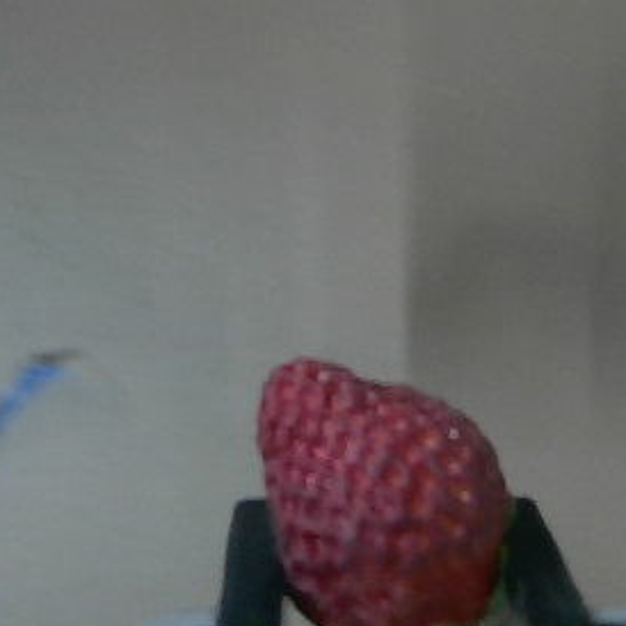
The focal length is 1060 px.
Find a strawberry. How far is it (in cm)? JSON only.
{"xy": [389, 501], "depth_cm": 12.8}
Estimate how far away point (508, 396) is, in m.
0.201
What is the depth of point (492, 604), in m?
0.140
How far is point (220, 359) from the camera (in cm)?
20.3
